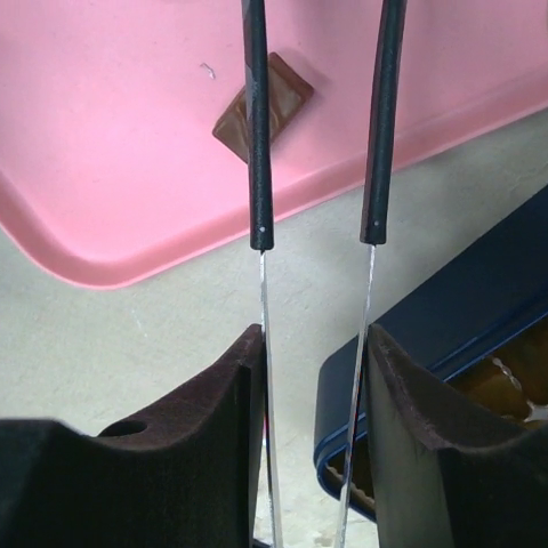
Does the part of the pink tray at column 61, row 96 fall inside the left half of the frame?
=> yes
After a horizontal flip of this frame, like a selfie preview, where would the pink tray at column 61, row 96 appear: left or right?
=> right
